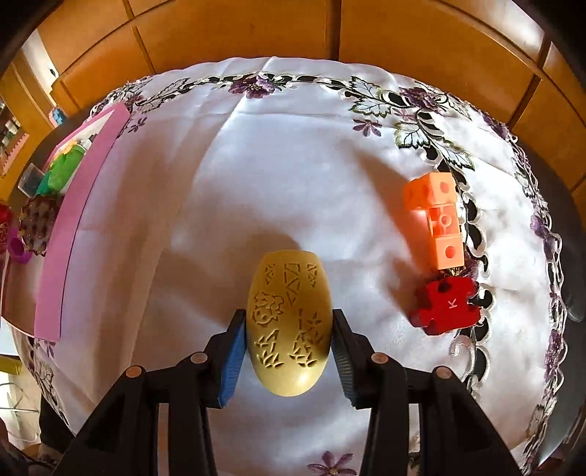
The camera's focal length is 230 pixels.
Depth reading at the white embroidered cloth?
6.3 inches
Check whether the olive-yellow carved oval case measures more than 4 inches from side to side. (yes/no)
No
